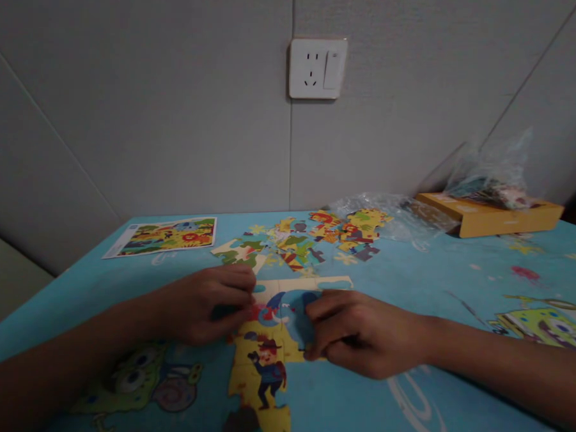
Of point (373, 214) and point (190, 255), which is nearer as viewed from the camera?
point (190, 255)

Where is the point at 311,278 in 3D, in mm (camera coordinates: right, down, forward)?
(34, 121, 291)

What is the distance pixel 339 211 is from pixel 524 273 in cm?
31.1

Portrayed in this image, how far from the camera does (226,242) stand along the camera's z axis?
0.367 m

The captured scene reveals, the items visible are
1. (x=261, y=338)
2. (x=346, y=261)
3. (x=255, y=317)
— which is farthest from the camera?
(x=346, y=261)

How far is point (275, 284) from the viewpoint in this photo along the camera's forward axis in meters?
0.279

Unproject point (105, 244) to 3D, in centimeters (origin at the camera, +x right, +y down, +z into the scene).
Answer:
(-35.4, 7.2, 37.5)

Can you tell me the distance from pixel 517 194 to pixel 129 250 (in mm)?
742

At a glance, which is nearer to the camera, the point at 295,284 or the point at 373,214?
the point at 295,284

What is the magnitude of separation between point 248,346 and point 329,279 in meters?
0.144

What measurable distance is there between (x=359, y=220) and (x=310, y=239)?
0.391 ft

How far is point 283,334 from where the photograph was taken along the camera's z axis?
0.217 meters

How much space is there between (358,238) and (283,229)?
0.150m

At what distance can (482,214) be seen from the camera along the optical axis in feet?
1.245

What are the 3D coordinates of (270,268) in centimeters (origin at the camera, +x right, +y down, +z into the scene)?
(-2.8, 10.8, 31.1)

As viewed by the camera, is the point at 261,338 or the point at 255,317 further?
the point at 255,317

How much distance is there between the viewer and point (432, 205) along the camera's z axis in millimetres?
417

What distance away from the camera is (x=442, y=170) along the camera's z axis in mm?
453

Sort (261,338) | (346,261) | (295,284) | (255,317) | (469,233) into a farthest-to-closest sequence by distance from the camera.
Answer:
(469,233) > (346,261) > (295,284) > (255,317) > (261,338)

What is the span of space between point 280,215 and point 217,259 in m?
0.203

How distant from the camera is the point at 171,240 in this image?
370mm

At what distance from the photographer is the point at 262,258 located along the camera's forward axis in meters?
0.331

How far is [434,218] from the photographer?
15.92 inches
